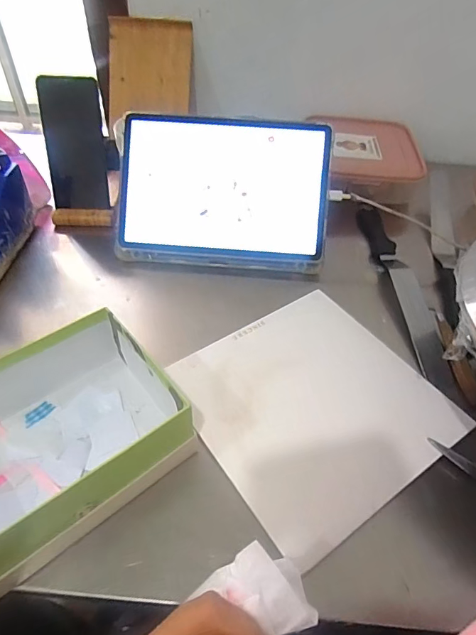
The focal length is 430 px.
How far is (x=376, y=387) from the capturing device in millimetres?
406

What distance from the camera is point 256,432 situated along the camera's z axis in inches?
14.79

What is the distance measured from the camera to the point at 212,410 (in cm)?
38.7

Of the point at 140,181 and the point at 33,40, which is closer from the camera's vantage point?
the point at 140,181

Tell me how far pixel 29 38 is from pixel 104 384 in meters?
2.133

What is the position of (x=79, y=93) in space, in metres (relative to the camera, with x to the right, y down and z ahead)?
(-0.190, -0.269, 0.511)

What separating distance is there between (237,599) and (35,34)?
228.7 centimetres

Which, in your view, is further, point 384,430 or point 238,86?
point 238,86

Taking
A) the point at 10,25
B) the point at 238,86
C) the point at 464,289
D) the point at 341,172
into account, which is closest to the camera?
the point at 464,289

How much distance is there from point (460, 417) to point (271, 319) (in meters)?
0.205

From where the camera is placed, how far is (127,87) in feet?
2.113

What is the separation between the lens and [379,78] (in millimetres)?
652

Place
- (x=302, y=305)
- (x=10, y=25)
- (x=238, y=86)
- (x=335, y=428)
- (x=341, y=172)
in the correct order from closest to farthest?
(x=335, y=428), (x=302, y=305), (x=341, y=172), (x=238, y=86), (x=10, y=25)

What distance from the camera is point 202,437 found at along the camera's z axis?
0.371 m

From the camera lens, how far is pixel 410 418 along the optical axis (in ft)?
1.273

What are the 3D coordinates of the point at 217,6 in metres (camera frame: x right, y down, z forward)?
(-0.029, -0.441, 0.604)

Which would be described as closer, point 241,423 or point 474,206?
point 241,423

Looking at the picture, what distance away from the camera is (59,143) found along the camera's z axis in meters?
0.537

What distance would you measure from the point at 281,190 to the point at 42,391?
0.343 meters

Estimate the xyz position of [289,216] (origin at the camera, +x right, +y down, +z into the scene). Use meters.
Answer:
(0.062, -0.121, 0.514)

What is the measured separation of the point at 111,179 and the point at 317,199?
0.272m

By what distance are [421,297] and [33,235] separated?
486mm

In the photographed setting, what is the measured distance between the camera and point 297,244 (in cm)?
51.8
